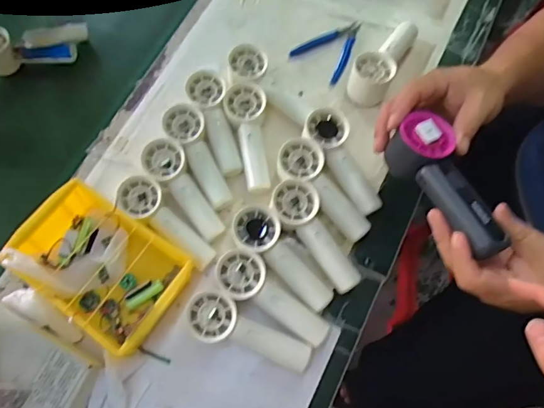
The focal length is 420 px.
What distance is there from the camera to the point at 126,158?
60.3 cm

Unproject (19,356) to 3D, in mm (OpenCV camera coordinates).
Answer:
(-277, 167, 440)

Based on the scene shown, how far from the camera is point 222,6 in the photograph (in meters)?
0.696

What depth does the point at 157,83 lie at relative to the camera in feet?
2.132

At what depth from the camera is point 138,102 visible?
0.639 m

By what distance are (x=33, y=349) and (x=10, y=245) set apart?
129mm

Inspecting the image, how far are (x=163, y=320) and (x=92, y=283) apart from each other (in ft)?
0.331

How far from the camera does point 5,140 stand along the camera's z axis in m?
0.689

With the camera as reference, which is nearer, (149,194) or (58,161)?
(149,194)

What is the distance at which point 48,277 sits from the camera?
480 mm

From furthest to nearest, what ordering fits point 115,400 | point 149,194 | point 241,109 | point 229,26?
point 229,26 → point 241,109 → point 149,194 → point 115,400

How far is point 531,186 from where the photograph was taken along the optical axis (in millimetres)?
578

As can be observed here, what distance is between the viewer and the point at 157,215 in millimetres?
515

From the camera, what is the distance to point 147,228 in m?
0.505

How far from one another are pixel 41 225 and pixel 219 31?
1.332 feet

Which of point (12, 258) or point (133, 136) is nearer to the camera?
point (12, 258)

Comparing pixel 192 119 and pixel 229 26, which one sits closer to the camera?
pixel 192 119

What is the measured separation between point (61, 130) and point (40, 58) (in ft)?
0.407

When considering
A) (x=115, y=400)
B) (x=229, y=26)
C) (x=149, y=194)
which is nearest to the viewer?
(x=115, y=400)

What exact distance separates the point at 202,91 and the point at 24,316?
1.215 feet

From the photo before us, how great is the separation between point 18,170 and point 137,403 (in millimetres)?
472

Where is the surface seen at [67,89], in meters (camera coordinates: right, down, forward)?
(-0.354, -0.198, 0.703)

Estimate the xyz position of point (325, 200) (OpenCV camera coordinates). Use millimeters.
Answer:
(67, -4, 545)
